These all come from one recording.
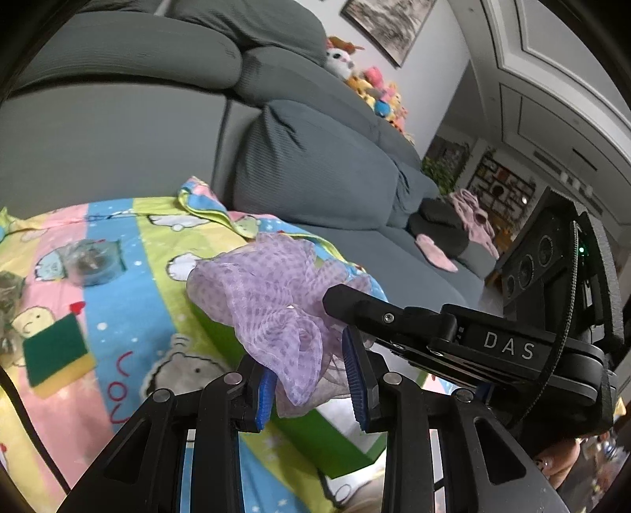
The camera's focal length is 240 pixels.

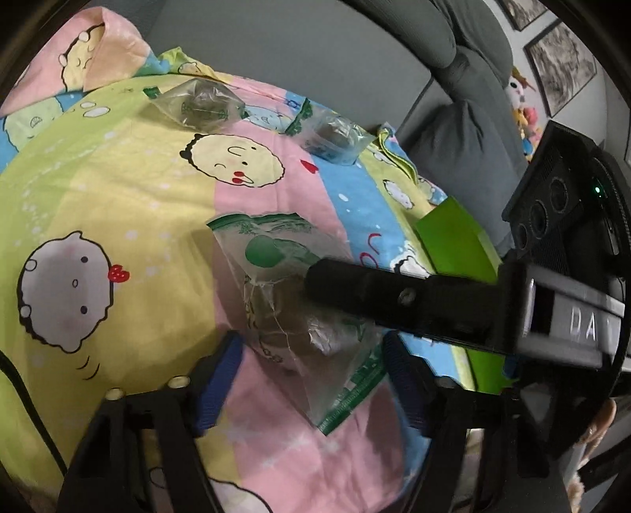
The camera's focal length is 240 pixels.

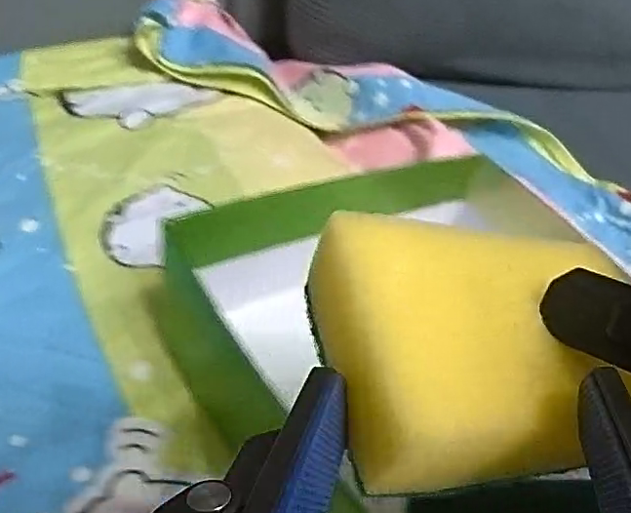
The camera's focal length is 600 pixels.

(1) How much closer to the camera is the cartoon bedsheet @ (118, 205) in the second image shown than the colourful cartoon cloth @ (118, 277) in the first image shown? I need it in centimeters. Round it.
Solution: 16 cm
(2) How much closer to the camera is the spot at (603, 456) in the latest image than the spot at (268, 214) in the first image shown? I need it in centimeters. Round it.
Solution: 48 cm
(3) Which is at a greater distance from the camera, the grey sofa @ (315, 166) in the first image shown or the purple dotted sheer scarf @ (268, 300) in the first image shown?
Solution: the grey sofa
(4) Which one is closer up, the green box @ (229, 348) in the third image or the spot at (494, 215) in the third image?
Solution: the green box @ (229, 348) in the third image
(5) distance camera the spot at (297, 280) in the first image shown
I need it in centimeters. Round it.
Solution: 12 cm
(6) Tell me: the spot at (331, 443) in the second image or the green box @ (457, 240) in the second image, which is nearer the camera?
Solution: the spot at (331, 443) in the second image
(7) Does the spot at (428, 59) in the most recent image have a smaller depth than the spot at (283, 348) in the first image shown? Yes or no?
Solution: no
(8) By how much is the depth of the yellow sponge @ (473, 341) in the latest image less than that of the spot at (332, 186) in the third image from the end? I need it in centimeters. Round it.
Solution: 55 cm
